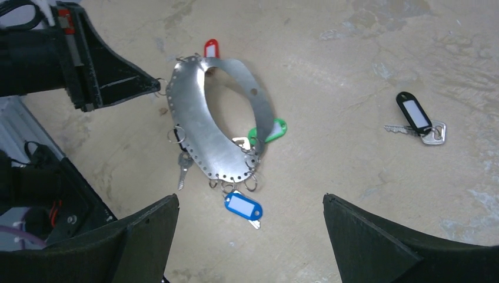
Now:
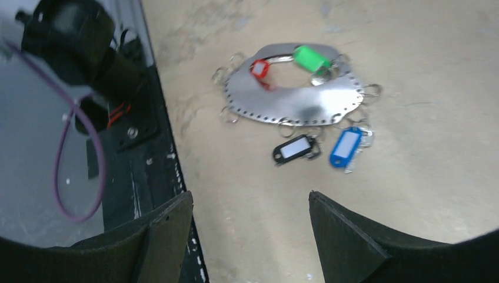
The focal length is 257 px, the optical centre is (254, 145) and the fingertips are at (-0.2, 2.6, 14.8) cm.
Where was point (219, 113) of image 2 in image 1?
[127, 166]
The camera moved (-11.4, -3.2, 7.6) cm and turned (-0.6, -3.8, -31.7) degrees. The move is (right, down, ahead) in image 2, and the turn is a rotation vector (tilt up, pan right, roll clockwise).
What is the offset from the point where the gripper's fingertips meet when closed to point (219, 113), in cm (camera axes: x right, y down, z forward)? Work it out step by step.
Same point in image 1: (127, 166)
Lens distortion: small
Without the rotation = (127, 166) rotated by (0.6, 3.8, 31.7) degrees = (155, 100)
Parallax in x = 155 - 219 = -64 px
Pixels from centre = 155 - 254 = -99 px
Depth = (focal length * move right - pixels from centre * move ahead) / parallax = (257 * (-11.4) - (-99) * 7.6) / (-64) = (-2929.8 - (-752.4)) / (-64) = -2177.4 / (-64) = 34.0 cm
Right of the camera ~ -4.6 cm
Down from the camera ~ -4.1 cm
Offset = (right, down, depth) - fingertips = (-4.6, -4.1, 34.0) - (-0.2, 2.6, 14.8) = (-4.4, -6.7, 19.2) cm
Would closing now pinch that exact spot? no
